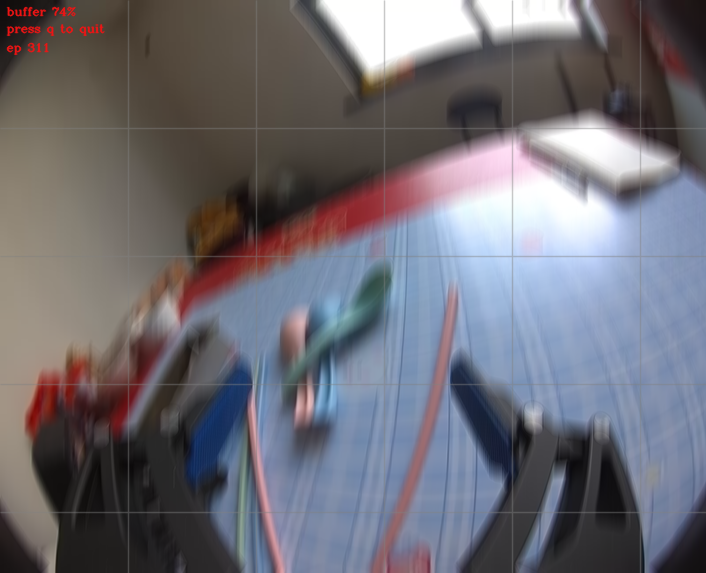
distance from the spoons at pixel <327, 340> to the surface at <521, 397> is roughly 153 millimeters
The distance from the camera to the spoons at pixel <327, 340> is 221 millimeters.
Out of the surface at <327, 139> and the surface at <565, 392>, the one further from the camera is the surface at <327, 139>.
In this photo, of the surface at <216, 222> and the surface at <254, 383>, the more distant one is the surface at <216, 222>.
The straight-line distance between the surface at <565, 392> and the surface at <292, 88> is 1351 millimeters.
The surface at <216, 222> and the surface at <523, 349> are 1163 millimeters apart.
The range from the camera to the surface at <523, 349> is 142 millimeters.
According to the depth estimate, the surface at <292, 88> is 961 millimeters from the camera.
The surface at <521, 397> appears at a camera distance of 122 millimeters.
